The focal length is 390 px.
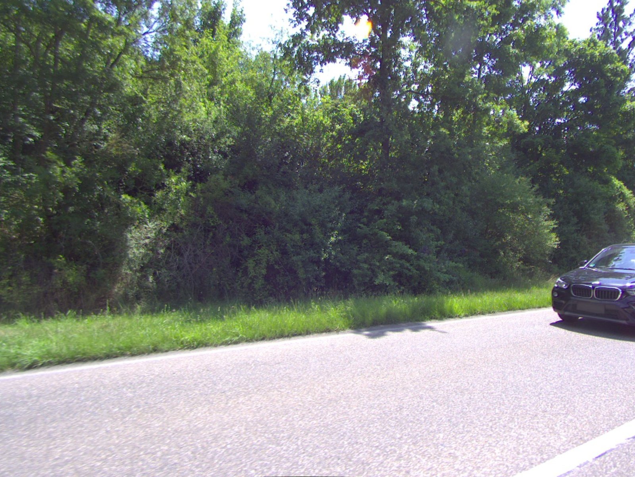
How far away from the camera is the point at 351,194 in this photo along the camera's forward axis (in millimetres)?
13841

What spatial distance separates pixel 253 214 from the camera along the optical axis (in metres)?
11.6

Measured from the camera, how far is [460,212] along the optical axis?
1570 centimetres

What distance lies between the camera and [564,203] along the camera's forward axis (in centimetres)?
2080

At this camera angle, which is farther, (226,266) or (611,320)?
(226,266)

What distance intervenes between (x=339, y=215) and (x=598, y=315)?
7280mm

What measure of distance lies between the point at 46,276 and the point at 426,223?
1087 centimetres

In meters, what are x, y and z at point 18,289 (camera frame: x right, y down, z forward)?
(-6.12, 1.01, 7.84)

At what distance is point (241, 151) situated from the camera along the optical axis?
13.2 metres

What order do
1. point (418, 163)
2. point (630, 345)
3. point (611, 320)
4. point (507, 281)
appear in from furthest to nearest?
point (507, 281)
point (418, 163)
point (611, 320)
point (630, 345)

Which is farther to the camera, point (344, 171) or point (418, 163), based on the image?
point (344, 171)

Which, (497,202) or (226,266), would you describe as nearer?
(226,266)

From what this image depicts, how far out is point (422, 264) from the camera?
11.7m

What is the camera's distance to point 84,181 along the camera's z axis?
9.42m

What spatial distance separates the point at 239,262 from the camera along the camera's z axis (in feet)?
38.8

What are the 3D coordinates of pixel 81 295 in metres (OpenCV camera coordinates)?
(-5.36, 1.25, 8.71)

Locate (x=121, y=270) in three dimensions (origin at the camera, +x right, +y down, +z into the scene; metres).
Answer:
(-4.66, 0.72, 9.16)

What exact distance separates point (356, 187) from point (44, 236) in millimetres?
9749

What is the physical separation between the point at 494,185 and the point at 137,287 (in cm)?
1392

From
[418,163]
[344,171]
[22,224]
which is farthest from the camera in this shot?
[344,171]

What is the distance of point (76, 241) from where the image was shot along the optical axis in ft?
30.9

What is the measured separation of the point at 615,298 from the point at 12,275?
12.6 metres

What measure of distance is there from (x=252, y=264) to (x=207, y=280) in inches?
55.3
